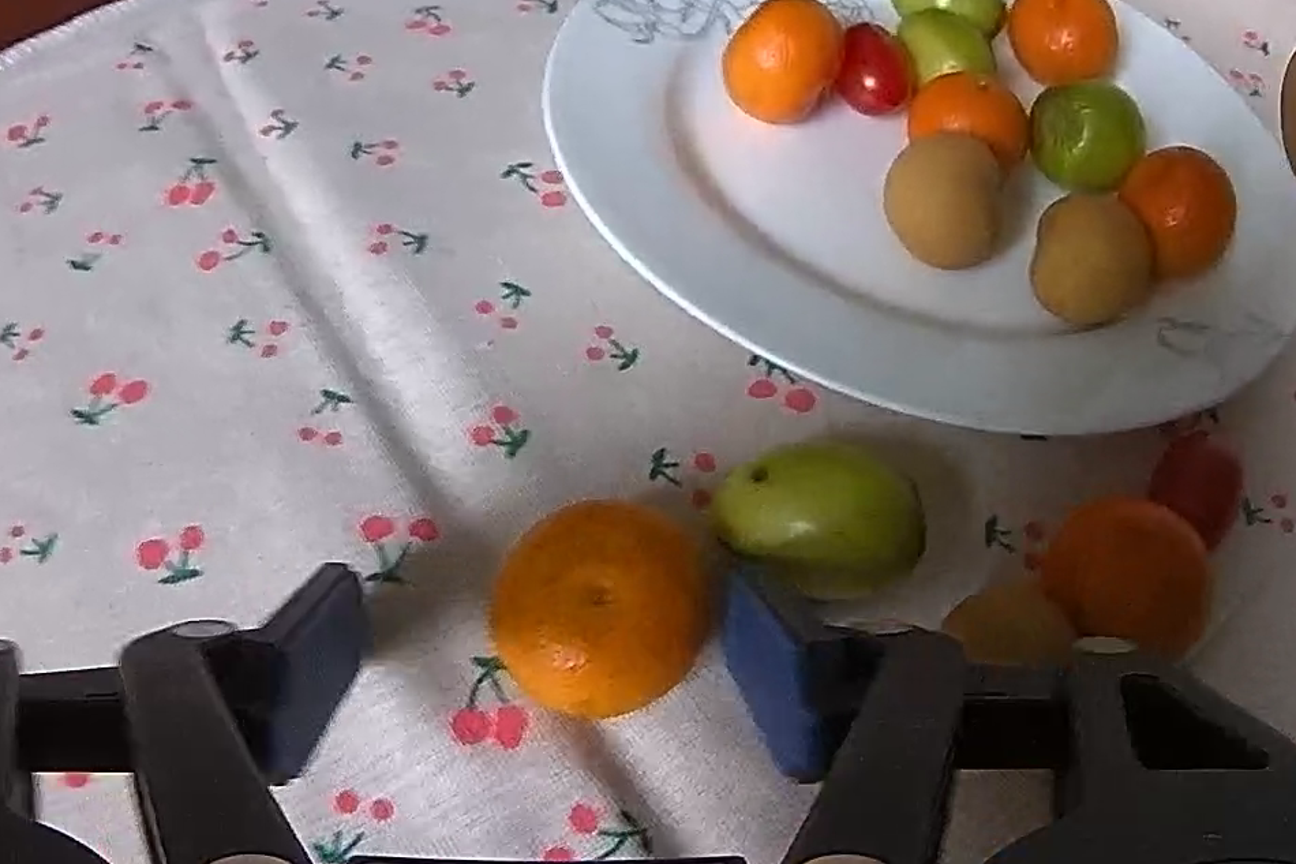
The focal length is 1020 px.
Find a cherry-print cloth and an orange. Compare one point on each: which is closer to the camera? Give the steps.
Cherry-print cloth: at (233, 284), depth ≈ 22.6 cm
Orange: at (605, 603), depth ≈ 14.7 cm
Comparison: 14.7 < 22.6
Answer: orange
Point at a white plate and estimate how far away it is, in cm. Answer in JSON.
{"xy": [756, 223], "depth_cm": 22.7}
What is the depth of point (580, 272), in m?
0.225
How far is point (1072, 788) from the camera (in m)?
0.069
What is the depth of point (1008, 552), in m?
0.175
